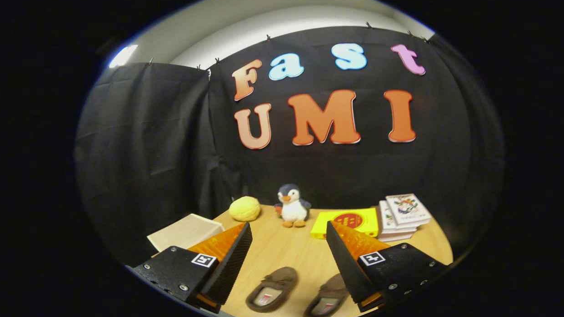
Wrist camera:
Query: So how far away from us is the penguin toy at pixel [291, 205] in this picture? (in millimeters) Return JSON.
Result: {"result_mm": 642}
Query: So how far away from us is the yellow plush ball at pixel [244, 208] in this picture? (in millimeters) Return JSON.
Result: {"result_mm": 743}
Query: So how far away from us is the table at pixel [288, 248] in this picture? (in millimeters) Return JSON.
Result: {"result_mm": 480}
Query: So how far away from us is the surface at [266, 245] in this picture? (in millimeters) Return JSON.
Result: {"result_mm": 513}
Query: So how far away from us is the surface at [291, 160] in this picture? (in millimeters) Return JSON.
Result: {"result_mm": 951}
Query: So how far away from us is the surface at [359, 215] in this picture? (in millimeters) Return JSON.
Result: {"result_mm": 508}
